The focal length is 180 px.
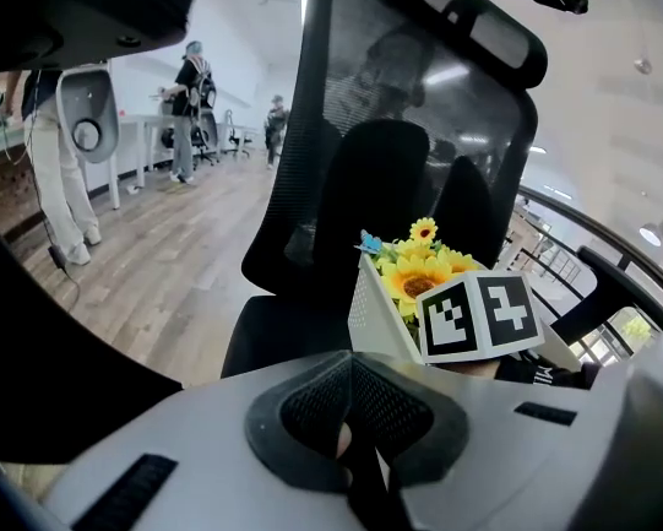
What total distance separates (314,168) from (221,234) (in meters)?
1.227

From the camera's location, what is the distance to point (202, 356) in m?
0.564

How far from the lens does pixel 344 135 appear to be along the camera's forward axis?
7.64 inches

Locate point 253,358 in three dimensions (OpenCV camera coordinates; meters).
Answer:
(-0.097, 0.113, 0.209)

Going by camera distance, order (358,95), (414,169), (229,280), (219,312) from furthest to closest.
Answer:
1. (229,280)
2. (219,312)
3. (414,169)
4. (358,95)

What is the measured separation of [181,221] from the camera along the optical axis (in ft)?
3.845

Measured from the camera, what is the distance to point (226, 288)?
2.748 feet

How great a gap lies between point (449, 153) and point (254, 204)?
72.84 inches

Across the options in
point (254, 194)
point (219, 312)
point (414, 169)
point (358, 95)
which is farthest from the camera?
point (254, 194)

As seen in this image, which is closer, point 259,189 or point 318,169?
point 318,169

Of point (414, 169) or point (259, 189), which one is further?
point (259, 189)

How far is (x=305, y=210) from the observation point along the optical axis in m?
0.221

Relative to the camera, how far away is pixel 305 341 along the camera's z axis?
250mm

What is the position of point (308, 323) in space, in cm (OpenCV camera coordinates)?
(-3.6, 8.8, 27.8)

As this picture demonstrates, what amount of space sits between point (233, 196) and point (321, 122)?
77.37 inches

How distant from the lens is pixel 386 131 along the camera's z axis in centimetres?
20.2

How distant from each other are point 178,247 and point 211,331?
0.648 metres

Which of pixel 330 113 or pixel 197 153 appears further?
pixel 197 153

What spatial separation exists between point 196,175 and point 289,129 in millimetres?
2772

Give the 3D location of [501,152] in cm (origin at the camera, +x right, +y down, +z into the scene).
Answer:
(31.4, -21.4, 23.3)

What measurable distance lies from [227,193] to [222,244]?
1044mm

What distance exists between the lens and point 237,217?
56.32 inches

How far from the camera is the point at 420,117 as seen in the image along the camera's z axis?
0.200 meters
